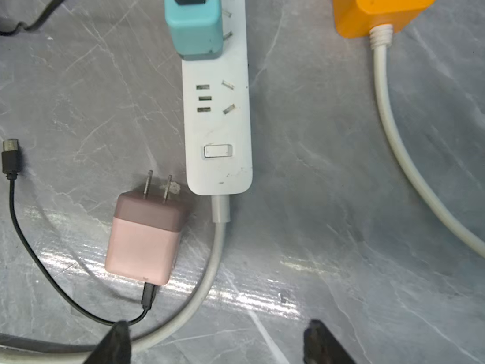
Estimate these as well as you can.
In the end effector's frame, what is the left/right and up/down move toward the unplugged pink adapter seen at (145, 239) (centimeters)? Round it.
Left by 4 centimeters / down by 3 centimeters.
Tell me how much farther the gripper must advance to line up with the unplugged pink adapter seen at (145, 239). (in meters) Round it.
0.08 meters.
